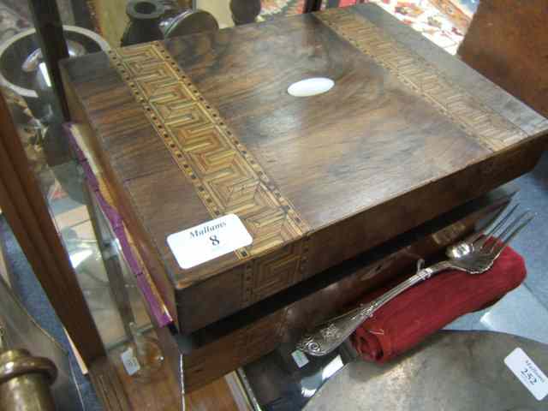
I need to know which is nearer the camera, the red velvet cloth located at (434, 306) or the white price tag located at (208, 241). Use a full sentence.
In the comparison between the red velvet cloth located at (434, 306) and the white price tag located at (208, 241), the closer to the camera is the white price tag.

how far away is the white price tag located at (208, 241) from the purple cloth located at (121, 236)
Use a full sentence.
The real-world distance between the purple cloth located at (121, 236) and the white price tag located at (208, 241) is approximately 11.5 cm.

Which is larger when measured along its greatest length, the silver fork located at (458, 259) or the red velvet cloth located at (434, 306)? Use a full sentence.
Comparing the silver fork located at (458, 259) and the red velvet cloth located at (434, 306), the one that measures more along its longest axis is the silver fork.

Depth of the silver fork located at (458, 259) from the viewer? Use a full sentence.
The distance from the camera to the silver fork located at (458, 259) is 59.5 cm.

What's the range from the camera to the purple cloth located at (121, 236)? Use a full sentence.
The depth at the purple cloth located at (121, 236) is 53.0 cm.

